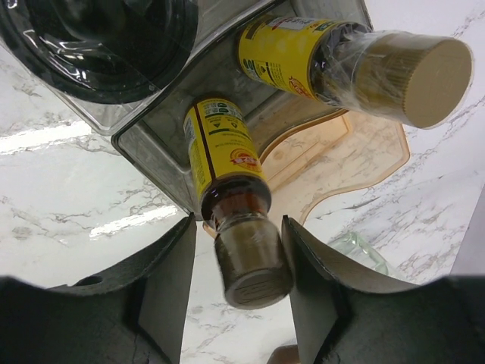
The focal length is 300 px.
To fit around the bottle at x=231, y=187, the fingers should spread 3.4 centimeters.
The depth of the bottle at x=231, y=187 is 13.8 centimeters.
